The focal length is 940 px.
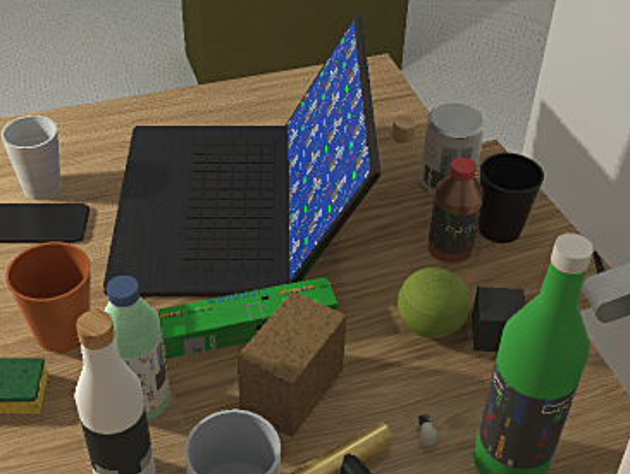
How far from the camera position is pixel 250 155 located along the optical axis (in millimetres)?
1305

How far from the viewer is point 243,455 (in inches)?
37.12

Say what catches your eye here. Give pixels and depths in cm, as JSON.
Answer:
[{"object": "cup", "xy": [37, 159], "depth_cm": 119.2}, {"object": "mug", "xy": [233, 462], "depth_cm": 95.0}, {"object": "sponge", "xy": [0, 385], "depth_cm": 98.3}, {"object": "box", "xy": [291, 362], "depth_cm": 93.5}]

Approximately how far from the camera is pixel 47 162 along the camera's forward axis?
3.954 feet

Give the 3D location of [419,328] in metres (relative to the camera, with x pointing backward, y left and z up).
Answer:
(-1.050, -0.116, -0.102)

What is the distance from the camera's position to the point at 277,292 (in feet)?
3.55

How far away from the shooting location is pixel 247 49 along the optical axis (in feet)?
9.40

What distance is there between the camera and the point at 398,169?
51.59 inches

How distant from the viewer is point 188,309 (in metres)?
1.06

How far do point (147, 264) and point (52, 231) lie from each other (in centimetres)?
14.3

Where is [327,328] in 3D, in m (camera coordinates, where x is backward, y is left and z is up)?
(-0.970, -0.013, -0.094)

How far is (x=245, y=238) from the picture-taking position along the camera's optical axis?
1.18 meters
